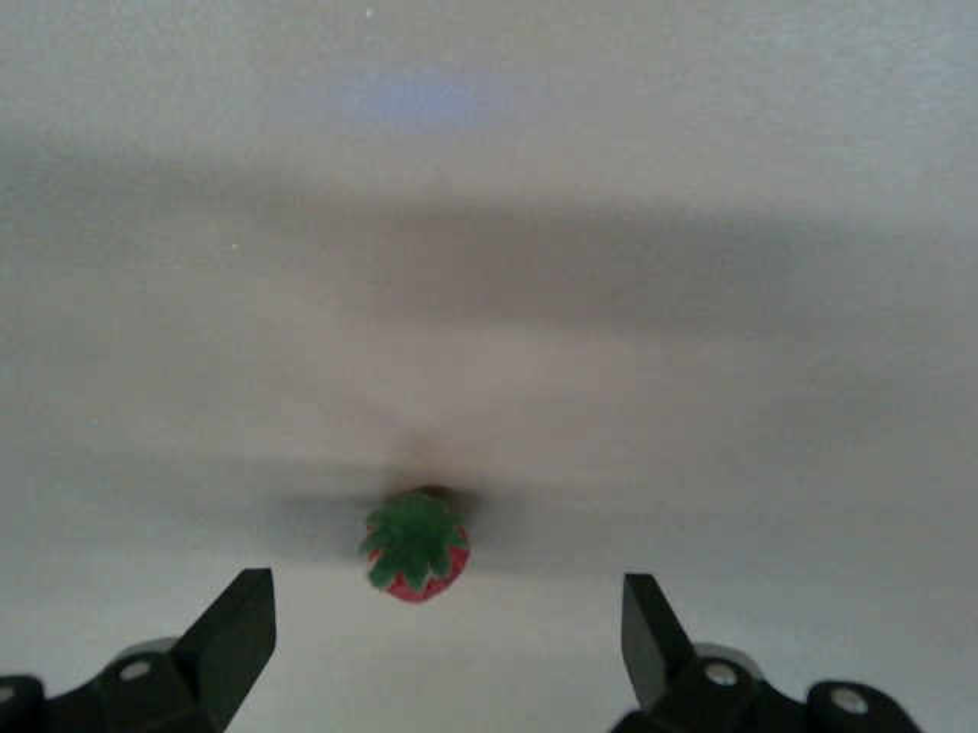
the small red strawberry width, estimated ... 30 mm
the small red strawberry depth ... 167 mm
